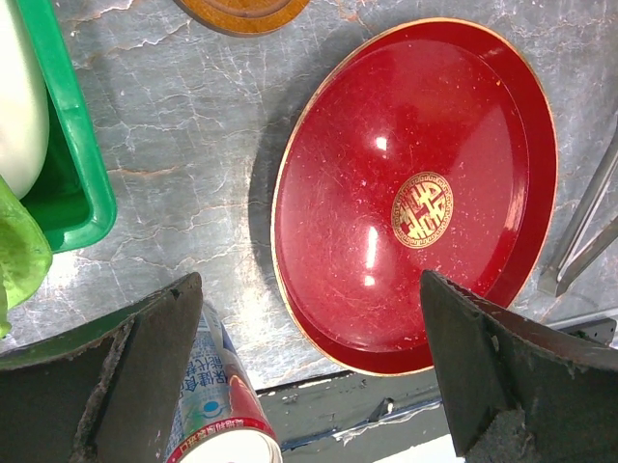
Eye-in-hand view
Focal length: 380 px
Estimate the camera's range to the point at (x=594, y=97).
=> 411 mm.
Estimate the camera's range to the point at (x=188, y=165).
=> 250 mm.
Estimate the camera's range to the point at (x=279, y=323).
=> 310 mm.
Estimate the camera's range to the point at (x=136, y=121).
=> 231 mm.
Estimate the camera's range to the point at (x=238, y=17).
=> 230 mm.
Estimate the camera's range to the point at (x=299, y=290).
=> 305 mm.
